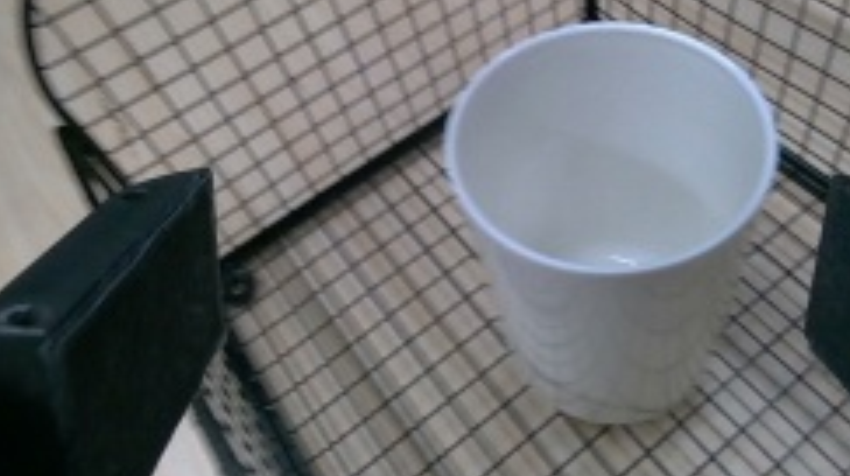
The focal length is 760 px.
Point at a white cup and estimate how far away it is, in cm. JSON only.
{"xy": [613, 124], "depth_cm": 22.0}
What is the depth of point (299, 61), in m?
0.377
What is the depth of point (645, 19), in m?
0.339
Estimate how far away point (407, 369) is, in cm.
26.1
